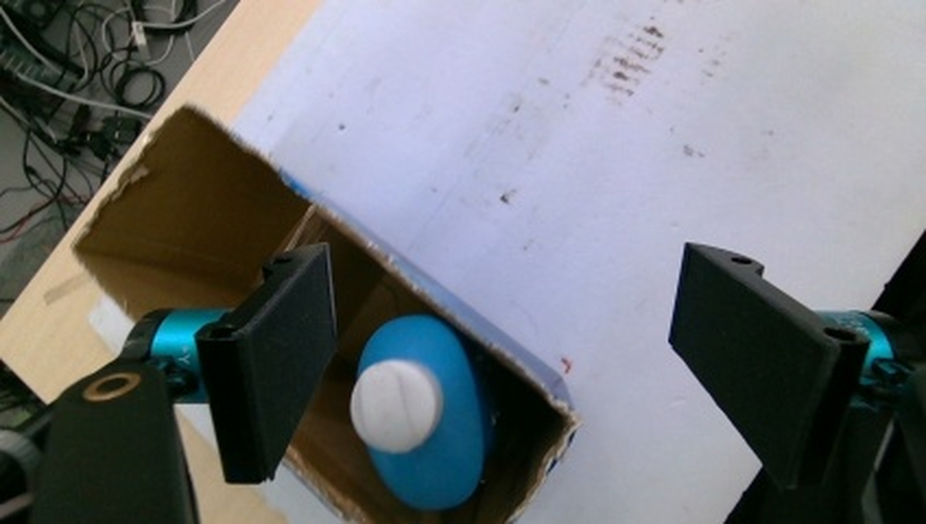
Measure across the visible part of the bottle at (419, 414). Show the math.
Real span ≈ 5.3 cm
Edge pixels: (362, 436), (481, 391)
Span in pixels = √((481 − 362)² + (436 − 391)²) = 127 px
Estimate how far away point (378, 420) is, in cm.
17.2
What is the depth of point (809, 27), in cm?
36.2
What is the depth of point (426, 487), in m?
0.19
